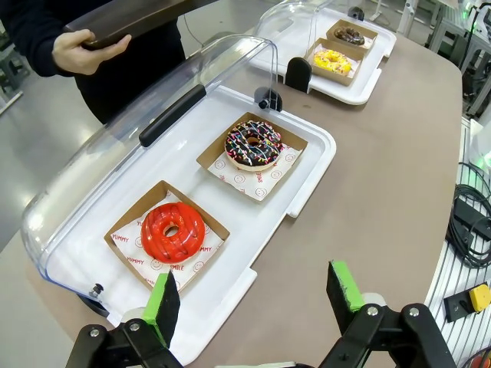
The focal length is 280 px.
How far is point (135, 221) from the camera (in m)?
0.405
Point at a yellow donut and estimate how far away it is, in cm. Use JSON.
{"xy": [331, 60], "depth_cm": 59.2}
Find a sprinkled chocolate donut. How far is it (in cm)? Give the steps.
Pixel: (253, 145)
Edges: (234, 128), (273, 163)
Apparent size = √((273 - 234)² + (163 - 128)²) = 52 px
Physical size ≈ 9.0 cm
Depth = focal length · physical size / apparent size = 280 · 9.0 / 52 = 48.5 cm
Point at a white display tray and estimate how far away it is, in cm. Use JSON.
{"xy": [217, 289], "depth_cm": 36.1}
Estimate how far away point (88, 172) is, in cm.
25.1
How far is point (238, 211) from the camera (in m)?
0.425
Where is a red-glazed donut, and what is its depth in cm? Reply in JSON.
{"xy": [174, 248], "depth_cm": 35.8}
